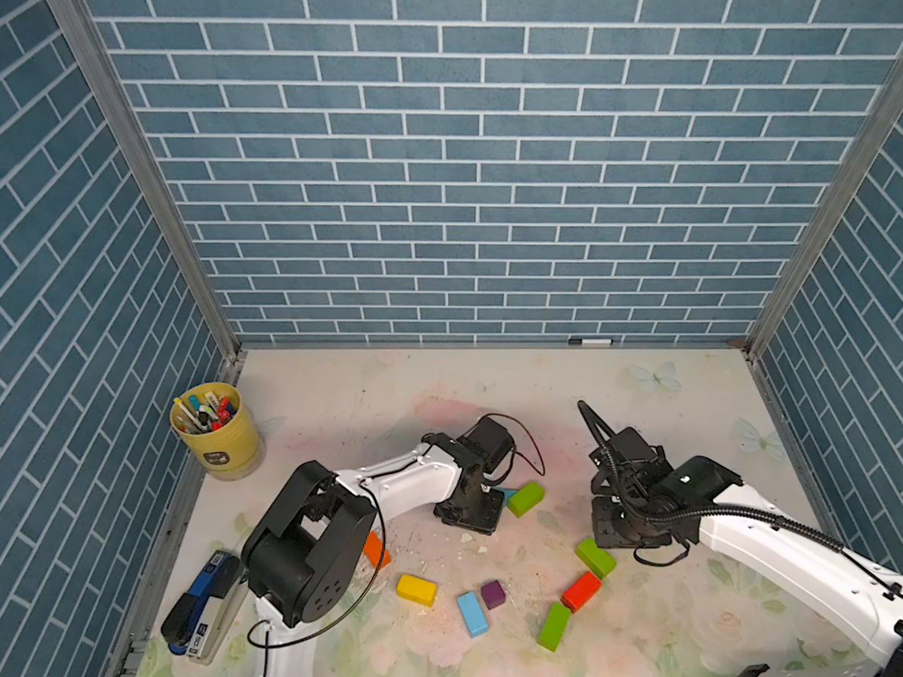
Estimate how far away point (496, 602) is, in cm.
86.8
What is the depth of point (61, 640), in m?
0.756
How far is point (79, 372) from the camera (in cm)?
79.3
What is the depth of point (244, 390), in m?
1.159
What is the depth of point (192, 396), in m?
0.959
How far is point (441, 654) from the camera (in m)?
0.830
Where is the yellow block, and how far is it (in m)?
(421, 592), 0.871 m
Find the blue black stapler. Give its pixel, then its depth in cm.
(196, 624), 81.3 cm
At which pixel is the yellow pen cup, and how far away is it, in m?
(210, 417), 0.977 m
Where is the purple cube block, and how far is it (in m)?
(494, 595), 0.863 m
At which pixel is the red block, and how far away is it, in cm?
(576, 597), 85.7 cm
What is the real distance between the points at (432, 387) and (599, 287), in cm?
40.6
